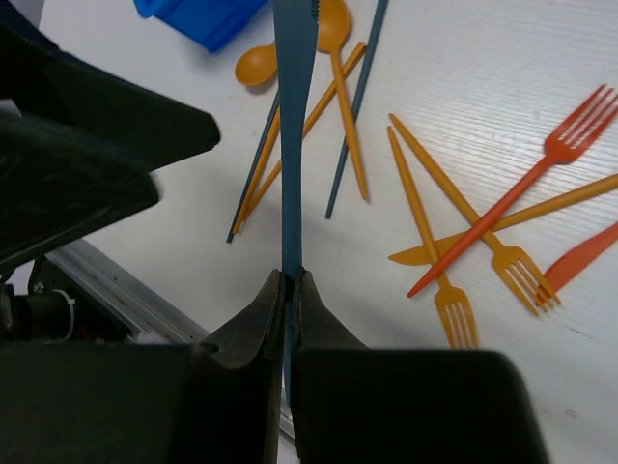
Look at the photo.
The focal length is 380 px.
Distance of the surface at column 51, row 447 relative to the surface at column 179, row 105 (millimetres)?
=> 153
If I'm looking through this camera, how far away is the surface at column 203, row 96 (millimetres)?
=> 396
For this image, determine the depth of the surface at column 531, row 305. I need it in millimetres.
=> 245
